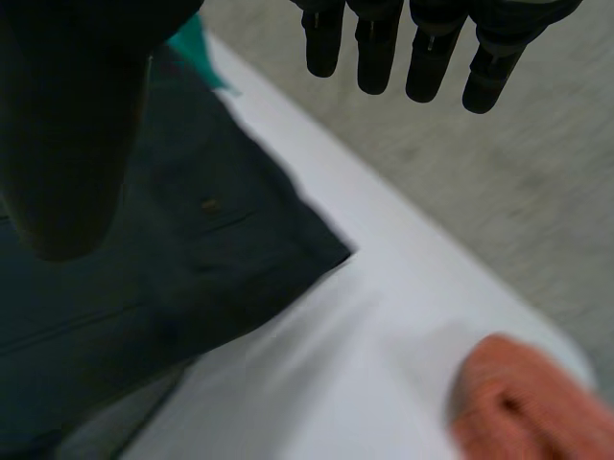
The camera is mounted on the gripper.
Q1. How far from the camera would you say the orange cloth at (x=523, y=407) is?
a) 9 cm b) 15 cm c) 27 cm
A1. c

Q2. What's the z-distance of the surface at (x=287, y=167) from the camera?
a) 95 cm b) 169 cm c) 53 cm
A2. c

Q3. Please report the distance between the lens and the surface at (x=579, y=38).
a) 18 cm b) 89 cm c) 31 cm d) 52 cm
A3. d

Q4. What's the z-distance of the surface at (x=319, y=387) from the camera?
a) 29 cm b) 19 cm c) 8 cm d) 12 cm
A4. a

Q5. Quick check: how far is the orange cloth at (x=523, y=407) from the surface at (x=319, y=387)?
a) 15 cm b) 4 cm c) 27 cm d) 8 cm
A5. a

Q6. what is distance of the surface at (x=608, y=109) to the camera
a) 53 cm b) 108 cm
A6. a

